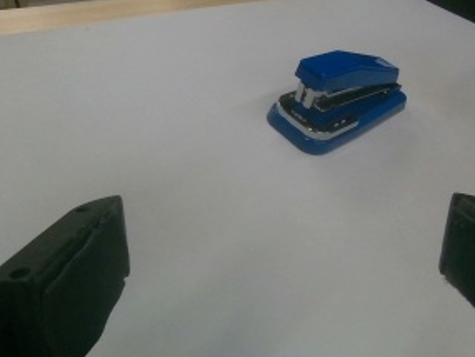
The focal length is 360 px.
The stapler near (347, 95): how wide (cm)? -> I'd say 6.9 centimetres.
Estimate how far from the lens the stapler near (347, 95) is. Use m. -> Depth: 0.275 metres.
